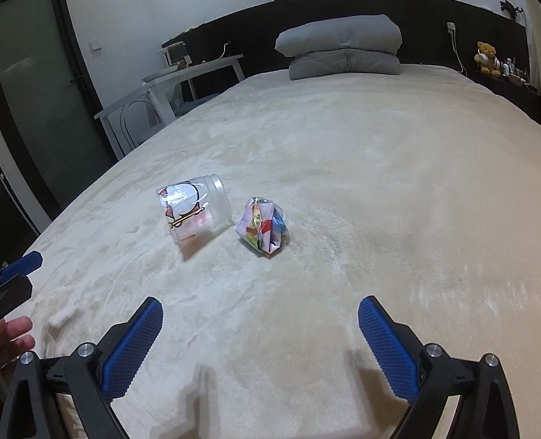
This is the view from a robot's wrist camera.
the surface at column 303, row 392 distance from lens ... 0.125 m.
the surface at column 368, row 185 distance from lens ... 0.270 m.
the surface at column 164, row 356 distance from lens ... 0.163 m.
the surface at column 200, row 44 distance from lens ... 1.545 m.
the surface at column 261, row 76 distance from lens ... 1.434 m.
